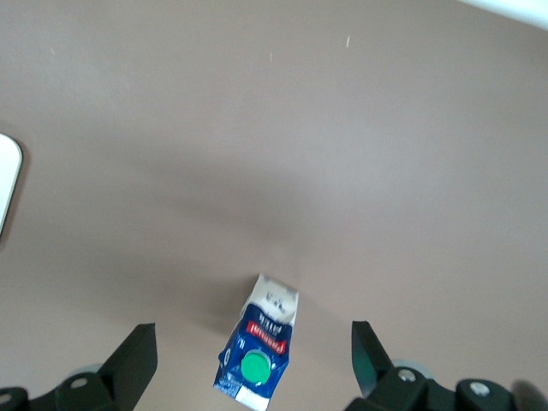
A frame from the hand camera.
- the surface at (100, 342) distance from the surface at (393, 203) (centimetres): 57.6
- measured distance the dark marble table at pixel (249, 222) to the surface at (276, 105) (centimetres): No dark marble table in view
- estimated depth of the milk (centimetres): 39.2
